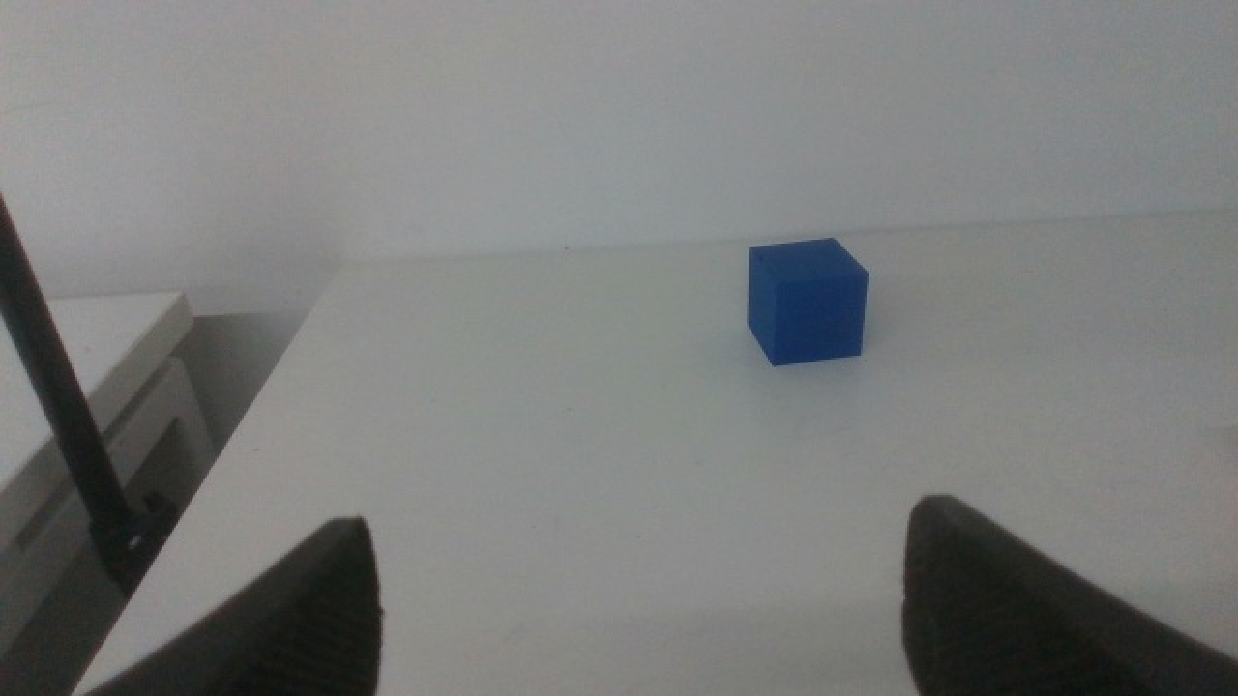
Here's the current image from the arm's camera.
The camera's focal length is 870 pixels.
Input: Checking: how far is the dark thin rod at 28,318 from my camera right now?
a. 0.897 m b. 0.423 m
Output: b
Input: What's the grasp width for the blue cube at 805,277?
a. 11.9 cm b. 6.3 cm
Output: b
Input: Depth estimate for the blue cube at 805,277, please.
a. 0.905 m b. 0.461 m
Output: b
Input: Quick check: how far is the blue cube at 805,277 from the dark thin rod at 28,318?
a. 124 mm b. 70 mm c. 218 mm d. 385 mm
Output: d
